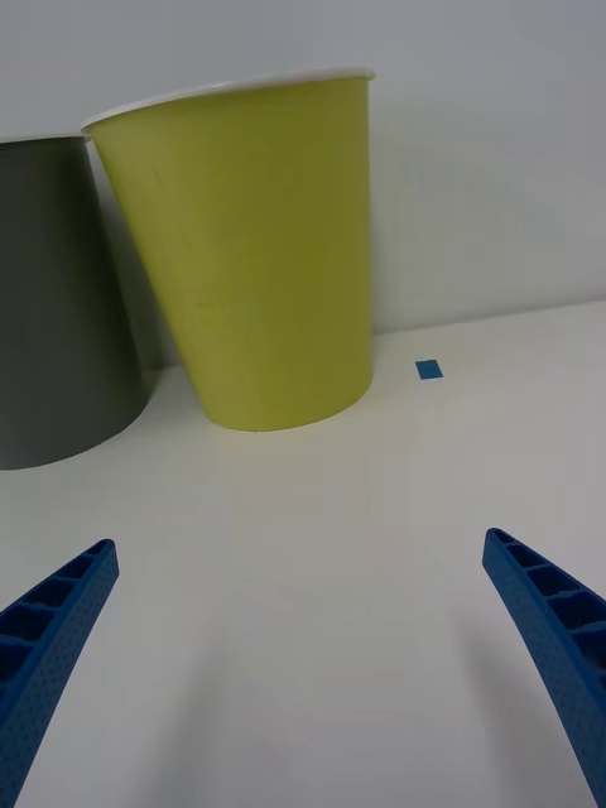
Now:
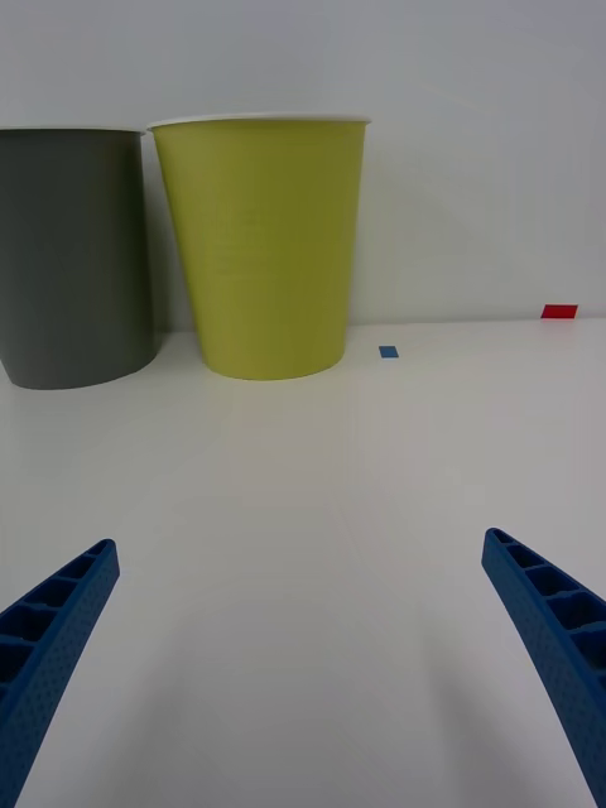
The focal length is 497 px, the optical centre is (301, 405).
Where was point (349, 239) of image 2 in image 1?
[362, 236]
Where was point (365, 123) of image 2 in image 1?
[367, 78]
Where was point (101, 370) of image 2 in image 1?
[78, 436]
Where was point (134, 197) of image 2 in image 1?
[86, 220]
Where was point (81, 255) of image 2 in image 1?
[25, 304]
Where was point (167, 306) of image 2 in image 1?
[158, 337]
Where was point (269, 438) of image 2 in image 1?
[282, 526]
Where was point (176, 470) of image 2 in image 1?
[157, 594]
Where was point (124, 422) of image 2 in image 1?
[100, 511]
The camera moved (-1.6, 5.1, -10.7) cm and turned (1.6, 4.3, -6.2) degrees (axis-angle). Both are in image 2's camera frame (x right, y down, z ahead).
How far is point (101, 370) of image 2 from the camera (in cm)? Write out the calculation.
In image 1: (78, 436)
Lens distortion: small
With the camera's turn undone = (78, 436) rotated by (-1.6, -4.3, 6.2) degrees = (28, 424)
Parallax in x = 28 - 101 = -73 px
Pixels from centre = 28 - 301 = -273 px
Depth = (focal length * move right - pixels from centre * move ahead) / parallax = (497 * (-1.6) - (-273) * (-10.7)) / (-73) = (-795.2 - 2921.1) / (-73) = -3716.3 / (-73) = 50.9 cm
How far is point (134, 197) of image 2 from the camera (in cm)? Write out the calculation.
In image 1: (86, 220)
Lens distortion: small
With the camera's turn undone = (86, 220) rotated by (-1.6, -4.3, 6.2) degrees = (64, 205)
Parallax in x = 64 - 134 = -70 px
Pixels from centre = 64 - 301 = -237 px
Depth = (focal length * move right - pixels from centre * move ahead) / parallax = (497 * (-1.6) - (-237) * (-10.7)) / (-70) = (-795.2 - 2535.9) / (-70) = -3331.1 / (-70) = 47.6 cm
